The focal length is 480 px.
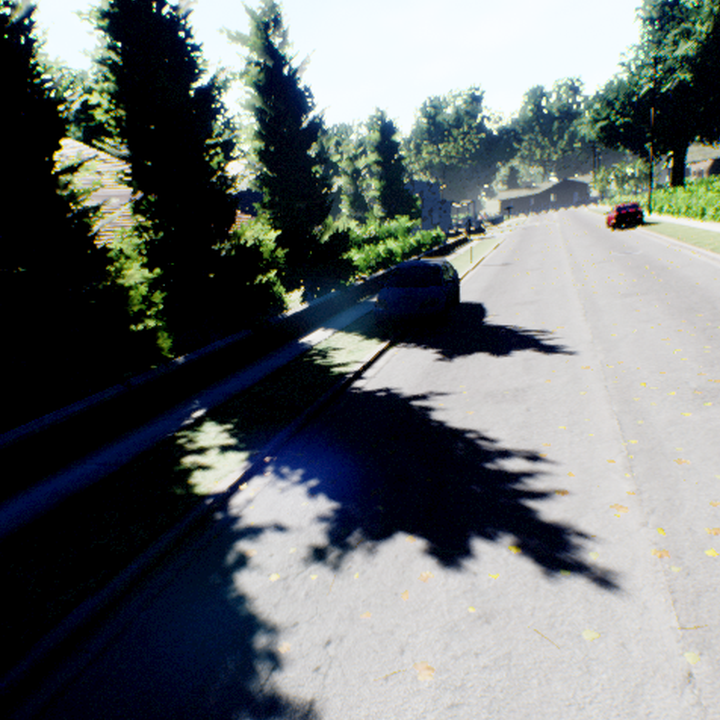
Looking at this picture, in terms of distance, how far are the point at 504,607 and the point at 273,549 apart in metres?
2.19

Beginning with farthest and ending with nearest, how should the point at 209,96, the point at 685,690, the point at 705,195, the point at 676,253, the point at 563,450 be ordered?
the point at 705,195
the point at 676,253
the point at 209,96
the point at 563,450
the point at 685,690

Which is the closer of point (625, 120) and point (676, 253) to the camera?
point (676, 253)

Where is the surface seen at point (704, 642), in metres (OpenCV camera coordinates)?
(2.21, 1.84, 3.26)

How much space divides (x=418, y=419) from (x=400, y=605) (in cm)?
384

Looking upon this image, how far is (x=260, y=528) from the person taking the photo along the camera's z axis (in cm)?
506

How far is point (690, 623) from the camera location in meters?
3.41

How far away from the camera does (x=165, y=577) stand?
4.43m

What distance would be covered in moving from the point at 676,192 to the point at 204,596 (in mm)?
44000

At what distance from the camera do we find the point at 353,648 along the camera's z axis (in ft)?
11.3

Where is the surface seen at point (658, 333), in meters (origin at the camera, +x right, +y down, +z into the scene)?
(5.86, -0.48, 10.23)

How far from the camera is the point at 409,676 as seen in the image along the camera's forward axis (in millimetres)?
3165

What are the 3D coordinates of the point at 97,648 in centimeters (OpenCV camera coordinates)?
(-214, 235, 364)

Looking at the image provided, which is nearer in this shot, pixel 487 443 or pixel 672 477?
pixel 672 477

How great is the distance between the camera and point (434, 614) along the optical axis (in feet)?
12.0

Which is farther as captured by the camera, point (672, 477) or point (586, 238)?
point (586, 238)

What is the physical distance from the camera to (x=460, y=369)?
9.61 metres

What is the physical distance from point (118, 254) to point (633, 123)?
66.9 m

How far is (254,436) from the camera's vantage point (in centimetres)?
732

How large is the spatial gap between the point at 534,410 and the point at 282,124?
15.0 metres

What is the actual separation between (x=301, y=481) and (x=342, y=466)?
587mm

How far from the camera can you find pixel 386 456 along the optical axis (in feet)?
21.0

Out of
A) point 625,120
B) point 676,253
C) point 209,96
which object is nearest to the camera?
point 209,96
